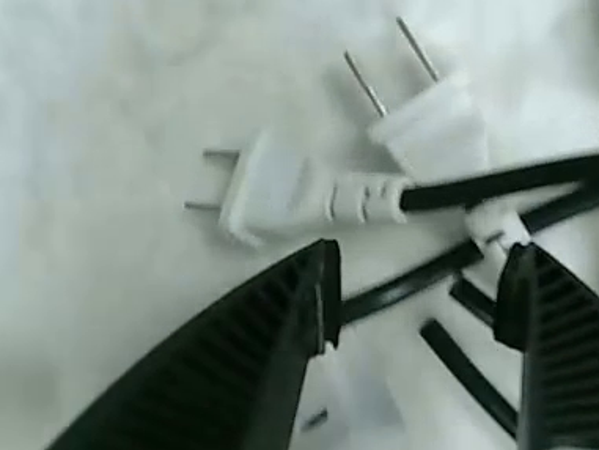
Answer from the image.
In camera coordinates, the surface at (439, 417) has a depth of 15.8 centimeters.
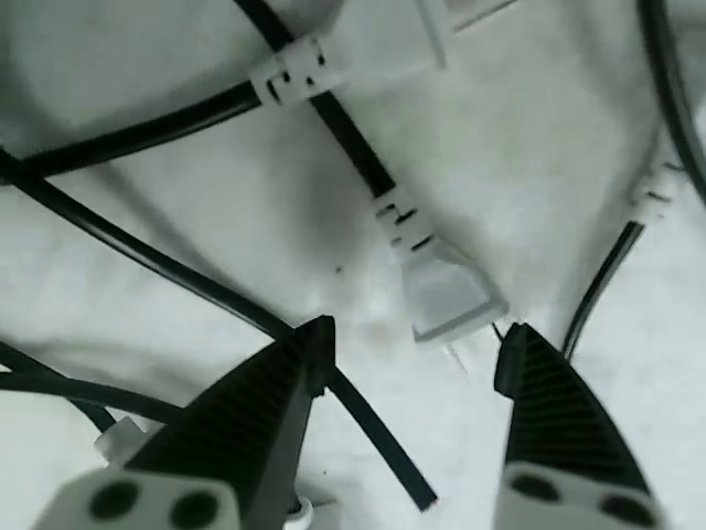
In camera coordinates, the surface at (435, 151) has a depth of 11.3 centimeters.
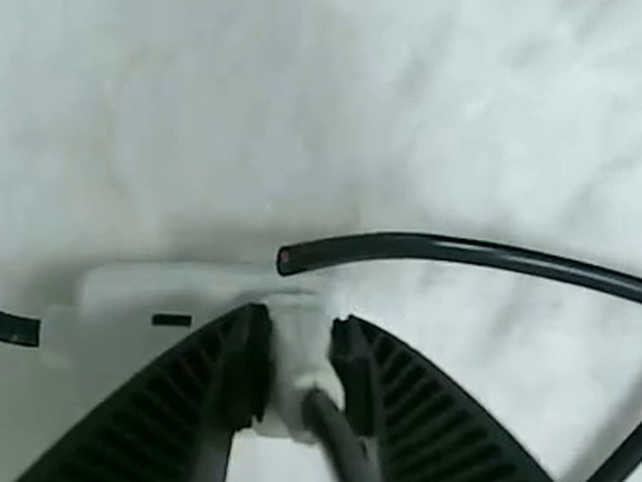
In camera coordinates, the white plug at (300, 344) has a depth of 12.7 centimeters.
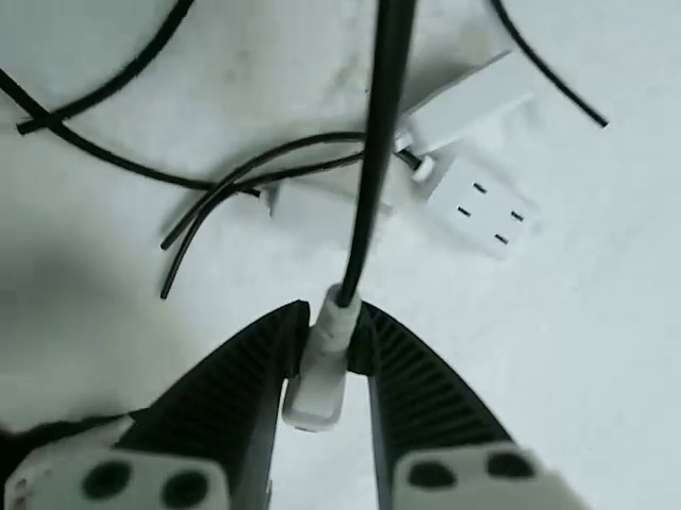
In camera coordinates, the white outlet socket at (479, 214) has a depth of 21.4 centimeters.
